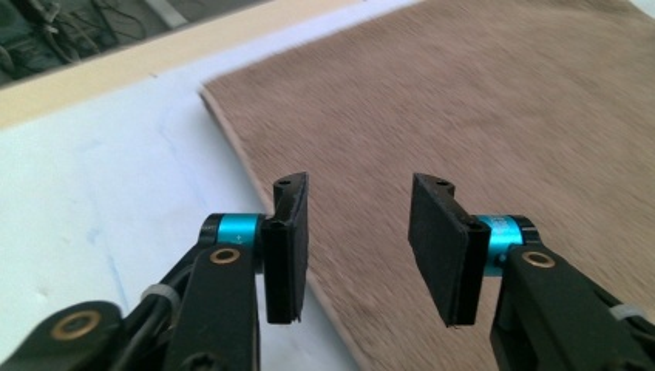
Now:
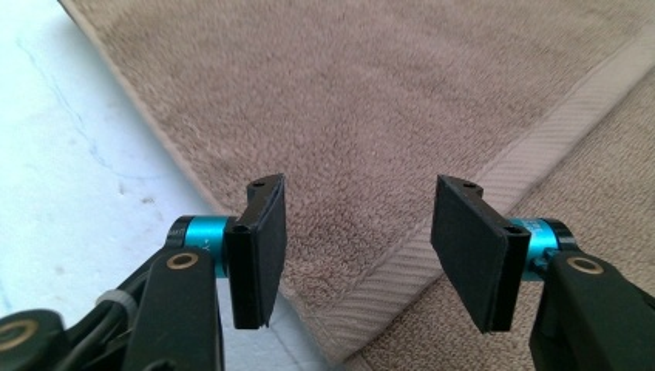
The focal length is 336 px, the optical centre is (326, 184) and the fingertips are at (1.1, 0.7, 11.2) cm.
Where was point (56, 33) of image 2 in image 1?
[193, 122]
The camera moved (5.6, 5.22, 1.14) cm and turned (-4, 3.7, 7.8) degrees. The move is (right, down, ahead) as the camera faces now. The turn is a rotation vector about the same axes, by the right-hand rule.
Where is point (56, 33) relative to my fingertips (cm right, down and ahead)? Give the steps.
Match in image 1: (193, 122)
Lens distortion: small
With the camera's turn undone = (193, 122) rotated by (4, -3.7, -7.8) degrees = (156, 116)
Disparity in x = 156 − 56 = 100 px
Pixels from centre = 156 − 326 = -170 px
Depth = (focal length × move right − pixels from centre × move ahead) ÷ disparity = (336 × 5.6 − (-170) × 1.14) ÷ 100 = (1881.6 − (-193.8)) ÷ 100 = 2075.4 ÷ 100 = 20.8 cm
Right of the camera ≈ -16.9 cm
Down from the camera ≈ -9.4 cm
From the fingertips = (right, down, depth) − fingertips = (-16.9, -9.4, 20.8) − (1.1, 0.7, 11.2) = (-18.0, -10.1, 9.6) cm
Between the fingers? no
